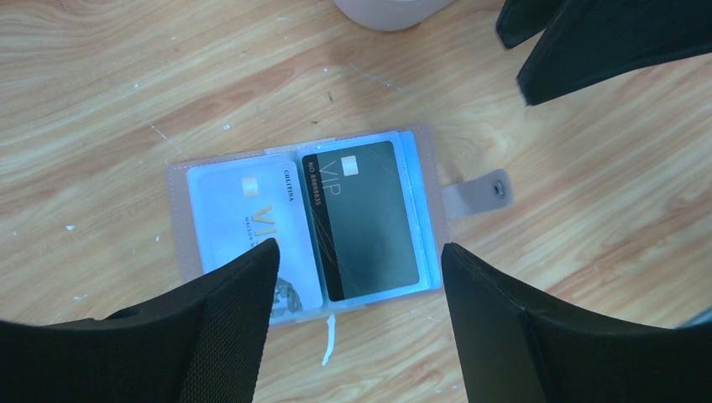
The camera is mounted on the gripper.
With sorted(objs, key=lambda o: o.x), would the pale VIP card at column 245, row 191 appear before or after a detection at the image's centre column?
before
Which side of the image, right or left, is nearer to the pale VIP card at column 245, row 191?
left
